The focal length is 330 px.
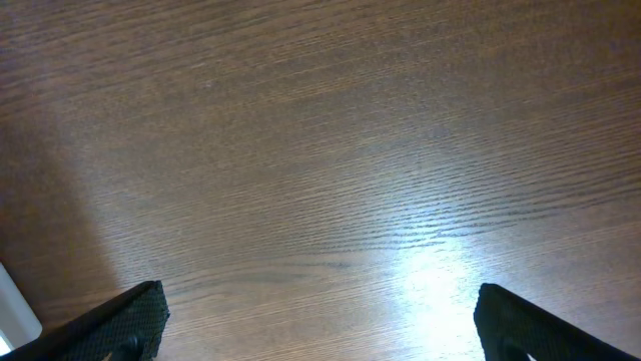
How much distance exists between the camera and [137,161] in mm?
222

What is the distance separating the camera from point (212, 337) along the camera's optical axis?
0.274 m

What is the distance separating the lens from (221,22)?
0.196m

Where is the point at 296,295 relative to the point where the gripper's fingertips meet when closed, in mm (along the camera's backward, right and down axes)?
(-169, -17, 59)

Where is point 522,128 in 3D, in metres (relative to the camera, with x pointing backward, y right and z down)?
(-0.227, 0.144, -0.035)

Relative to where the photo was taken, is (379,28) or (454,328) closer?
(379,28)

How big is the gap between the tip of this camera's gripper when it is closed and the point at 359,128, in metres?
0.147

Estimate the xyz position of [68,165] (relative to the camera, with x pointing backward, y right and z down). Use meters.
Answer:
(-0.221, -0.171, -0.009)

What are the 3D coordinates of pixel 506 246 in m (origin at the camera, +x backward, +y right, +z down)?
(-0.257, 0.150, 0.053)

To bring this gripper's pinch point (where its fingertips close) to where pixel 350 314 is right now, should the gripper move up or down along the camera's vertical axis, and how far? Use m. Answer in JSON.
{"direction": "down", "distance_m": 0.079}

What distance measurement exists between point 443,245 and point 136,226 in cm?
23.3

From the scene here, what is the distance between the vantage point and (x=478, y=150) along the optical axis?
9.07 inches

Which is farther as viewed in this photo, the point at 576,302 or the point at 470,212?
the point at 576,302

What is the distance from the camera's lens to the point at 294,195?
0.772 ft

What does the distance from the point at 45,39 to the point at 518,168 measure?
324mm

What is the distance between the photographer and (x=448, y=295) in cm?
27.0

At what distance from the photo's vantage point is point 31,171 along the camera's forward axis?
0.221 metres

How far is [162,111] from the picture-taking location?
0.212 m

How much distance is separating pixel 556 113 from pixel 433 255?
0.438 ft

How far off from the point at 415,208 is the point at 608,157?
14.6 cm

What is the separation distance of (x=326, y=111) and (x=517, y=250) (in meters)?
0.190

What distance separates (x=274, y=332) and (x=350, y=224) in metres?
0.118

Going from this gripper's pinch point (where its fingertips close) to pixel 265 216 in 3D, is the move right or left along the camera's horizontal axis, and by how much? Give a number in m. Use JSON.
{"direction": "left", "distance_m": 0.038}

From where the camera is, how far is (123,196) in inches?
9.05

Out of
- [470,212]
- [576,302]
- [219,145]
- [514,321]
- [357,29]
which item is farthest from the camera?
[576,302]

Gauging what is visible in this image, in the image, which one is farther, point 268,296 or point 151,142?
point 268,296

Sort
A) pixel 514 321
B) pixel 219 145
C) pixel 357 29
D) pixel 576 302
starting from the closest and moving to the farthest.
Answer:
pixel 514 321
pixel 357 29
pixel 219 145
pixel 576 302
